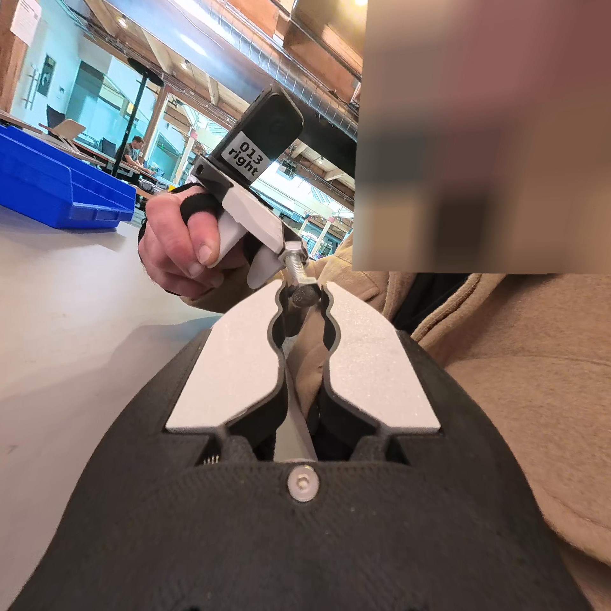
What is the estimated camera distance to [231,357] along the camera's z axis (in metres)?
0.082

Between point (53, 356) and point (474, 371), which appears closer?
point (474, 371)

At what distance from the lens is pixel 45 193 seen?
0.402 metres

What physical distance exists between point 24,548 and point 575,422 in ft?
0.802

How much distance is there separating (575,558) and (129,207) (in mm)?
788

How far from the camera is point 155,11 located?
10.517 feet

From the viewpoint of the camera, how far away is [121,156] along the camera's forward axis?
10.348 feet

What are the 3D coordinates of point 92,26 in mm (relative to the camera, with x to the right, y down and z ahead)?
(-4140, -5413, 4981)

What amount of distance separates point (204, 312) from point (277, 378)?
1.244 feet

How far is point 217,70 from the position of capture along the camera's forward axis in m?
3.569

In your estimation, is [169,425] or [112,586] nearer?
[112,586]

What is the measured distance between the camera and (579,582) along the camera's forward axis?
0.317 ft

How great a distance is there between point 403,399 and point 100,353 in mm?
261

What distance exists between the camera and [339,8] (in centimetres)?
282.8

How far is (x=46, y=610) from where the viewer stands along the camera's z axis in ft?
0.120

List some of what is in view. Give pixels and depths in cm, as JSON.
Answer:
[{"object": "grey table", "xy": [66, 314], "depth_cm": 25.0}, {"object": "blue plastic bin", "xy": [62, 188], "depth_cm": 40.1}, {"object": "steel bolt", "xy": [295, 264], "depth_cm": 15.1}]

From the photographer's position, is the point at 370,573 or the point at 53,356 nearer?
the point at 370,573

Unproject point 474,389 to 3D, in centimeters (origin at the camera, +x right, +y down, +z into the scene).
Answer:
(10.0, 5.0, 15.2)
